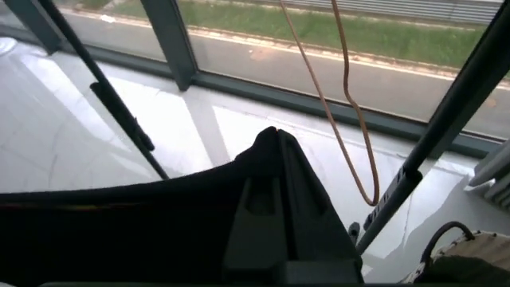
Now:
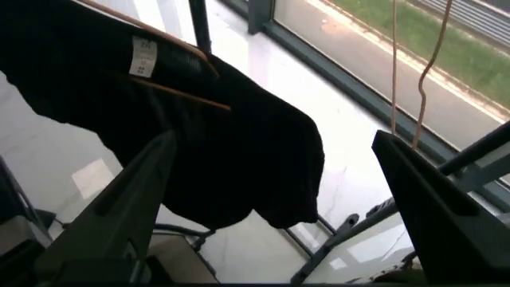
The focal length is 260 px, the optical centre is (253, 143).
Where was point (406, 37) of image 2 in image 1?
[325, 39]
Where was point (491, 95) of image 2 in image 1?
[414, 58]
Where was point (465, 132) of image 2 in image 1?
[413, 98]
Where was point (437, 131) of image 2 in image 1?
[389, 108]
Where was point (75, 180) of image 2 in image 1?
out of view
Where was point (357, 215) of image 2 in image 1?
[357, 224]
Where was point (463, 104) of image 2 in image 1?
[399, 76]
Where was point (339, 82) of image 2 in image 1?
[283, 101]
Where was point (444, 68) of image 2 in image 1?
[368, 52]
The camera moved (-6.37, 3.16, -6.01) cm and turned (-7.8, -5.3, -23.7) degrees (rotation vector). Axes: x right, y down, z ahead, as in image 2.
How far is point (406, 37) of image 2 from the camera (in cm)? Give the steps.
Match in image 1: (325, 39)
Lens distortion: small
Without the rotation = (325, 39) rotated by (7.8, 5.3, 23.7) degrees = (404, 39)
Disparity in x = 404 - 406 = -2 px, too small to triangulate
Depth by eye: about 115.4 cm
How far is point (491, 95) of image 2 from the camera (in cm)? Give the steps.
Match in image 1: (414, 58)
Lens distortion: small
Without the rotation = (414, 58) rotated by (7.8, 5.3, 23.7) degrees = (487, 97)
Disparity in x = 487 - 491 = -4 px, too small to triangulate
Depth by eye: about 103.5 cm
